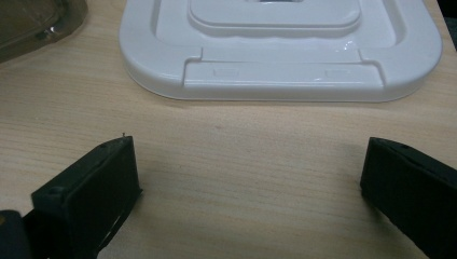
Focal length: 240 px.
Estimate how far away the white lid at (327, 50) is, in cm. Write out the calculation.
Actual size ≈ 15.5 cm
Edge pixels: (122, 50), (441, 50)
Size in the image = 441 - 122 = 319 px
Distance from the camera = focal length · actual size / size in the image = 240 · 15.5 / 319 = 11.7 cm
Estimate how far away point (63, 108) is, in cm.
11.3
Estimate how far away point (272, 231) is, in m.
0.09
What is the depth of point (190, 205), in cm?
9.3
